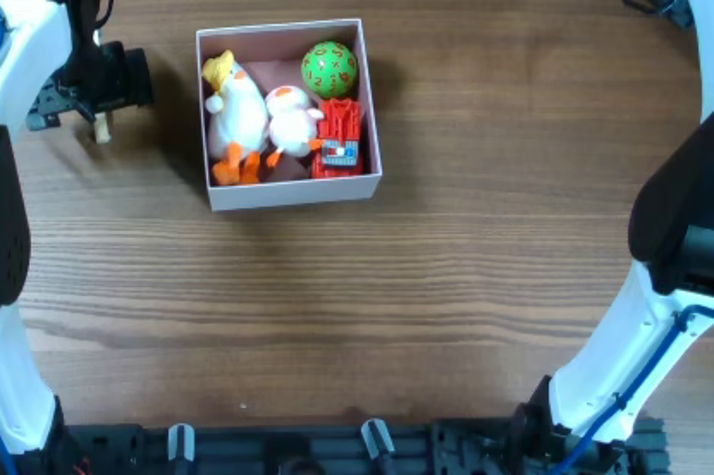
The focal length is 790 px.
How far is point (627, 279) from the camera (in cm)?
60.5
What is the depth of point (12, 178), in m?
0.509
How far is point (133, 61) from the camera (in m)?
0.865
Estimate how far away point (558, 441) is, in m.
0.676
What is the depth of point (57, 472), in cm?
70.9
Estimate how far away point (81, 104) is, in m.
0.822
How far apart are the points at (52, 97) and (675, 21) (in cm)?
64.4
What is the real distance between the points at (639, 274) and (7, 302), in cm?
44.5
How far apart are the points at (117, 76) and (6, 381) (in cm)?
35.1
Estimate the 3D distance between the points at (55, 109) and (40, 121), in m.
0.036
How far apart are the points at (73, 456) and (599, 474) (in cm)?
47.8
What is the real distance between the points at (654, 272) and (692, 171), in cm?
8.6
